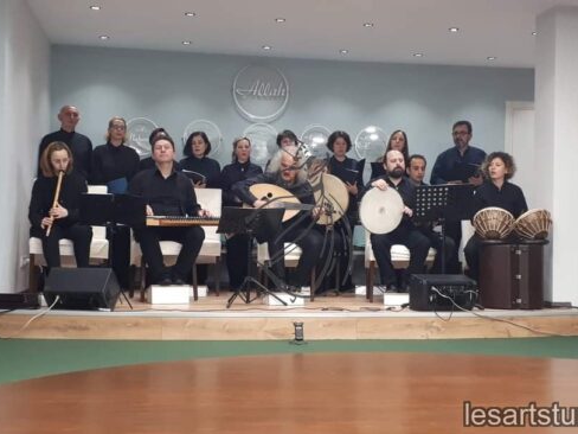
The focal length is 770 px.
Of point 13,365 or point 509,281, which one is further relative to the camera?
point 509,281

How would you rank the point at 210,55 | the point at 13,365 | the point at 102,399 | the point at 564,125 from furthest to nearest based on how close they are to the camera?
1. the point at 210,55
2. the point at 564,125
3. the point at 13,365
4. the point at 102,399

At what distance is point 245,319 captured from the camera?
5.97 m

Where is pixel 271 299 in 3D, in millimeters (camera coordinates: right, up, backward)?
(-147, -708, -6663)

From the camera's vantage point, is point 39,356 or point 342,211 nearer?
point 39,356

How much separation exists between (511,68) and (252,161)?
3.65 m

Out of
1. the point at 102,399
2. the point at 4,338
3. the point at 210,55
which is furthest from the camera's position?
the point at 210,55

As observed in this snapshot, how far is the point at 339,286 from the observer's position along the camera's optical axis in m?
7.88

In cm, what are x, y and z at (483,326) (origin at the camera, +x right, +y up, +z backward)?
(158, -89, -625)

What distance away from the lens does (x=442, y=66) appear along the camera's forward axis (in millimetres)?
10002

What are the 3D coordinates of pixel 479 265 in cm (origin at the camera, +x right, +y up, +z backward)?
(173, -44, -702)

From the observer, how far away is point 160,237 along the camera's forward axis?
271 inches

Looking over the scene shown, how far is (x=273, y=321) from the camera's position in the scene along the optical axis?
19.6 feet

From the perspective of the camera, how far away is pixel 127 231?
7.51 meters

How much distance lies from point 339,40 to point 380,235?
2738 millimetres

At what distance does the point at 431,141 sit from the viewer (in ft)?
32.7

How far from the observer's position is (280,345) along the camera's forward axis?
5646 mm

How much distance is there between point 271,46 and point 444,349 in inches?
188

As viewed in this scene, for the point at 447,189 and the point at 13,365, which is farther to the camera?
the point at 447,189

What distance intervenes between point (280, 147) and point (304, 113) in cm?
193

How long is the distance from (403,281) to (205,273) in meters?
2.22

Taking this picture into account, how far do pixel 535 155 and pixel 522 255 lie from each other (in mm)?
1336

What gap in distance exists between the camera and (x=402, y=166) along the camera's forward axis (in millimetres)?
7305
